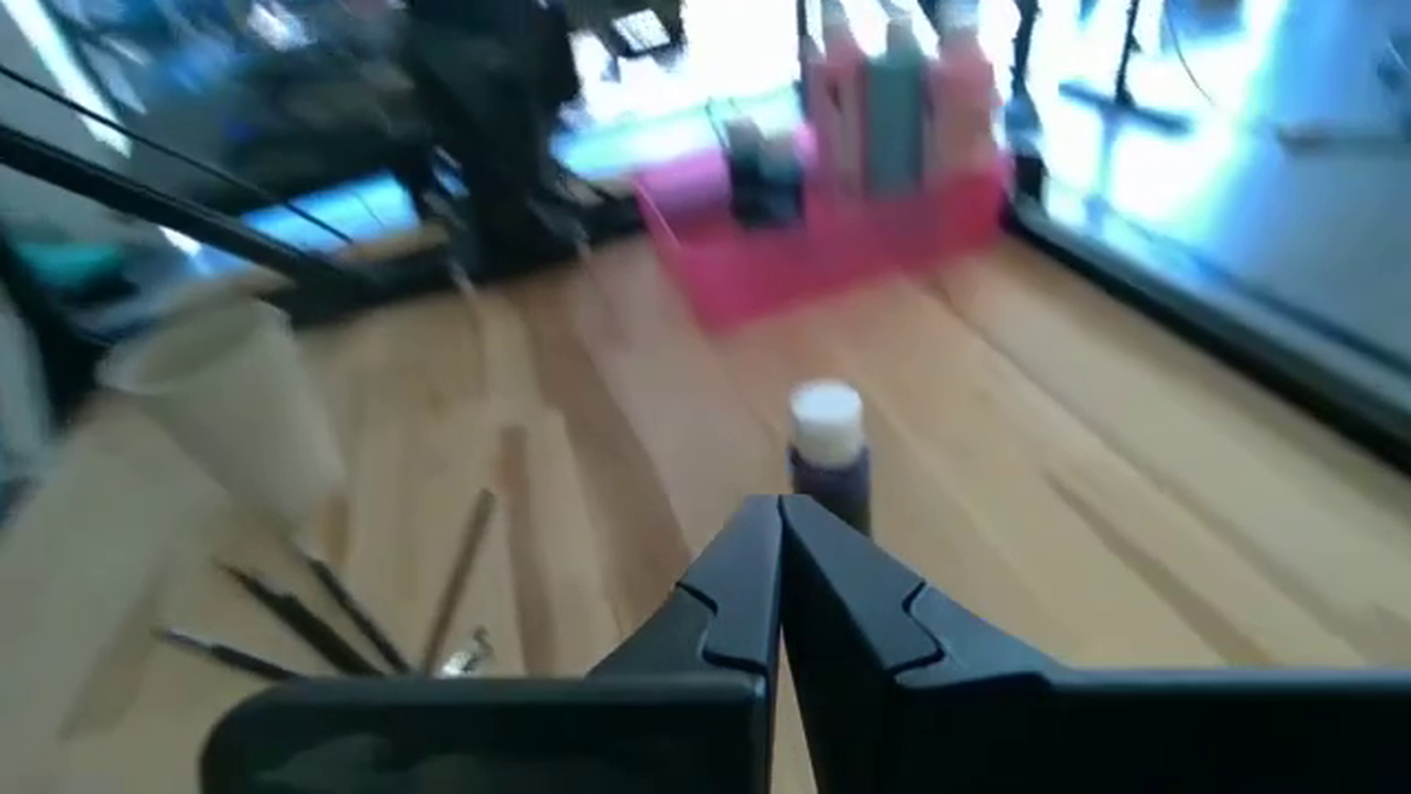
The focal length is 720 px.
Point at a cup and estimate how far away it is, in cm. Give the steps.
Pixel: (212, 376)
Edges: (193, 457), (295, 341)
Apparent span = sqrt((295 - 193)^2 + (457 - 341)^2) = 154 px
Actual span: about 7.9 cm
Depth = focal length * actual span / apparent span = 720 * 7.9 / 154 = 36.9 cm
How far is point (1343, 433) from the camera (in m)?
0.352
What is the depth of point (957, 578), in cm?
32.2
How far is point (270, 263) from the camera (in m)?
0.565
